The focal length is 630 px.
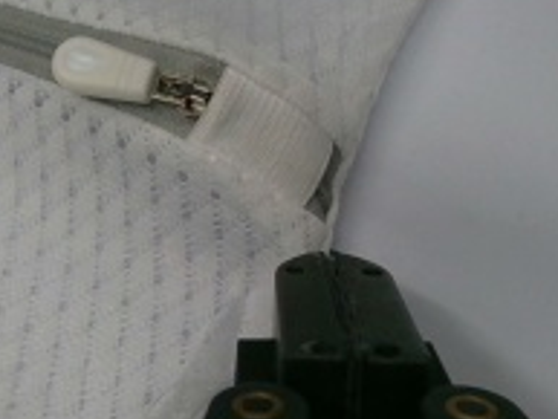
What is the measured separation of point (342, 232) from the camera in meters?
0.114

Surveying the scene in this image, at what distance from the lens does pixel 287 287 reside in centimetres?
9.0

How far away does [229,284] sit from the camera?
0.111m

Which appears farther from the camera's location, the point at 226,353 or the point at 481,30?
the point at 481,30

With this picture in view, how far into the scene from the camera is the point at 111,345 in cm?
10.1

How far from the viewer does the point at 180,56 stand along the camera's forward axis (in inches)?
5.32

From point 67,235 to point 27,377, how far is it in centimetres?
3.0

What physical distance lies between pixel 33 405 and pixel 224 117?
0.063 meters

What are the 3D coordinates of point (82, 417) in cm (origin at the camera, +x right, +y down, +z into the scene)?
(-3.0, 3.2, 9.3)

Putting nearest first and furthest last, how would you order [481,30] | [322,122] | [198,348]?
1. [198,348]
2. [322,122]
3. [481,30]

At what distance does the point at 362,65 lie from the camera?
0.132 metres

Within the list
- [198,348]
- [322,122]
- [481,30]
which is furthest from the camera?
[481,30]

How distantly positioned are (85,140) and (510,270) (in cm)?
8.8

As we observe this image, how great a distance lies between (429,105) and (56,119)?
3.13 inches

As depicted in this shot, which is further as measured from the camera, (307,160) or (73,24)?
(73,24)

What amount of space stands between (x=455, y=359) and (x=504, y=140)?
0.050 metres

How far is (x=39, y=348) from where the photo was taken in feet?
0.331

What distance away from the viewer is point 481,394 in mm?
70

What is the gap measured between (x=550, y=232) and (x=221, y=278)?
65mm

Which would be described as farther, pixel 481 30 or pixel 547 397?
pixel 481 30

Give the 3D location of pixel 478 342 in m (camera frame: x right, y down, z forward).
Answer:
(0.037, 0.024, 0.114)

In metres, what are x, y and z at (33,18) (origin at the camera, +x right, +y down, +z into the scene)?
(-0.056, -0.043, 0.146)

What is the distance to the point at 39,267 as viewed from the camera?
113mm
